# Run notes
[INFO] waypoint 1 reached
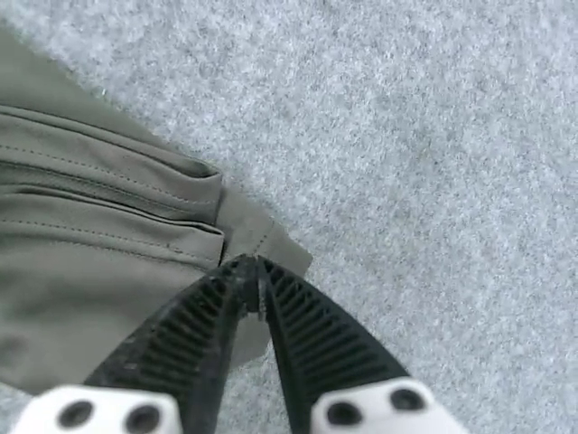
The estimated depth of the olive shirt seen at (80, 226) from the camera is 16 centimeters.
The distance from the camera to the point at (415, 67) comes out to 22 centimeters.
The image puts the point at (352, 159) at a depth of 21 centimeters.
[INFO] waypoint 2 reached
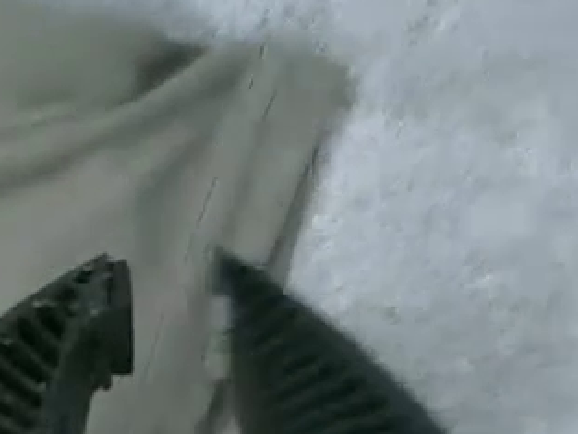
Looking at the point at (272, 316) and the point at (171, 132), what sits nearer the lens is the point at (272, 316).
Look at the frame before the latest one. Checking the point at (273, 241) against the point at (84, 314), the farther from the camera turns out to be the point at (273, 241).
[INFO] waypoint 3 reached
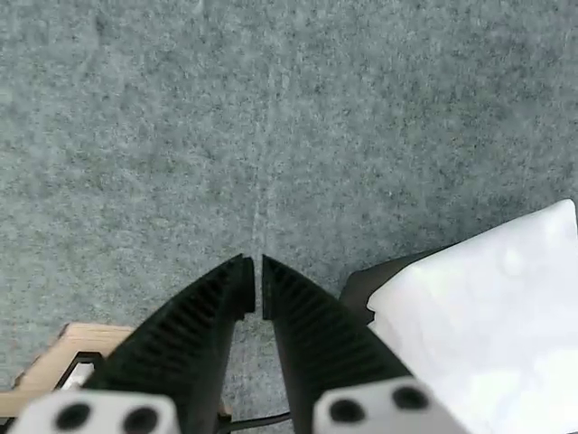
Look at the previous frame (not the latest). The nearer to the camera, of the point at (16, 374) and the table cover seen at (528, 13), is the point at (16, 374).
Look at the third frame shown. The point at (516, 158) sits 26 centimeters from the camera.
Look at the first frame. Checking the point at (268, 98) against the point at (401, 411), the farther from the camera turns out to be the point at (268, 98).
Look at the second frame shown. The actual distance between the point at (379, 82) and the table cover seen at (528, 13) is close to 4 centimeters.
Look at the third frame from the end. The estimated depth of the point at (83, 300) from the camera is 16 centimeters.
